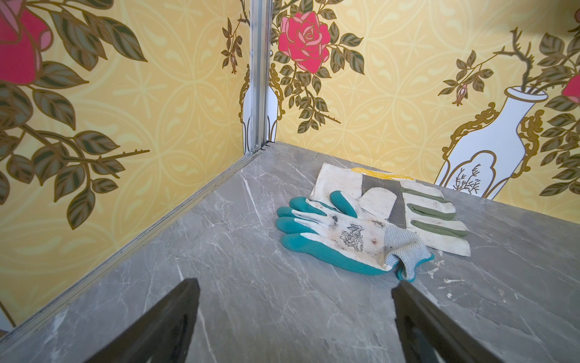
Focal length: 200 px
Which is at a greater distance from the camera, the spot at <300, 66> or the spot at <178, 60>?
the spot at <300, 66>

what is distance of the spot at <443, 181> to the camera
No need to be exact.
0.49 meters

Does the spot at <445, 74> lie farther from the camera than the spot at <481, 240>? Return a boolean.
true

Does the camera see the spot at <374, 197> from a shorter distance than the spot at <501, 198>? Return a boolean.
true

